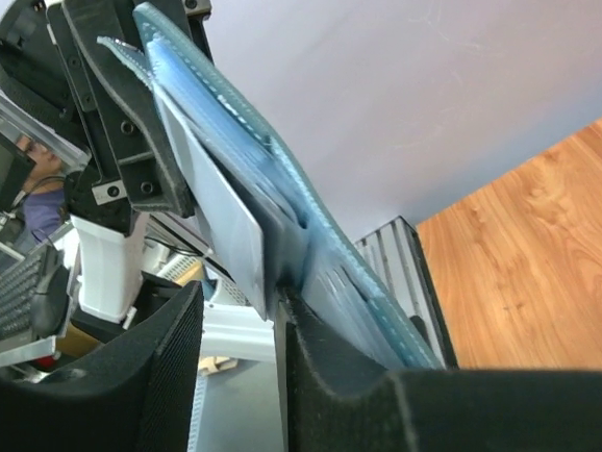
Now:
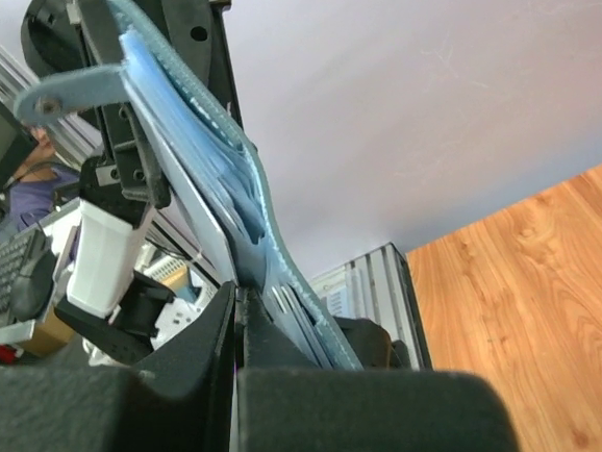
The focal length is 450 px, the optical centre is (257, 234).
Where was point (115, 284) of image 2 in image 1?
[122, 290]
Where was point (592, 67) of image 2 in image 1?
[590, 11]
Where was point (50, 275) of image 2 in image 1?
[64, 289]
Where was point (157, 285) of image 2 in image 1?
[170, 284]
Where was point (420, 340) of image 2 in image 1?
[437, 313]
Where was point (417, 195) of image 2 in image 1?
[420, 165]
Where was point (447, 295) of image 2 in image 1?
[460, 265]
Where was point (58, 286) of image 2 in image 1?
[73, 299]
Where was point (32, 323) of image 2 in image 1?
[53, 338]
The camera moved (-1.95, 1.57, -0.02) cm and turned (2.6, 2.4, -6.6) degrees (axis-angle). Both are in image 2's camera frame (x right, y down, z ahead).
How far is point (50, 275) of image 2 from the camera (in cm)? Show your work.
Same point in image 1: (64, 289)
Lens distortion: small
Without the rotation = (64, 289) rotated by (-2.6, -2.4, 6.6) degrees = (34, 287)
Parallax in x = 34 − 50 = -16 px
Pixels from centre = 34 − 257 = -223 px
Depth = (focal length × move right − pixels from centre × move ahead) / parallax = (450 × (-1.95) − (-223) × (-0.02)) / (-16) = (-877.5 − 4.46) / (-16) = -881.96 / (-16) = 55.1 cm
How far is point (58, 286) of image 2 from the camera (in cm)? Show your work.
Same point in image 1: (73, 299)
Lens distortion: small
Without the rotation = (73, 299) rotated by (-2.6, -2.4, 6.6) degrees = (42, 298)
Parallax in x = 42 − 58 = -16 px
Pixels from centre = 42 − 257 = -215 px
Depth = (focal length × move right − pixels from centre × move ahead) / parallax = (450 × (-1.95) − (-215) × (-0.02)) / (-16) = (-877.5 − 4.3) / (-16) = -881.8 / (-16) = 55.1 cm
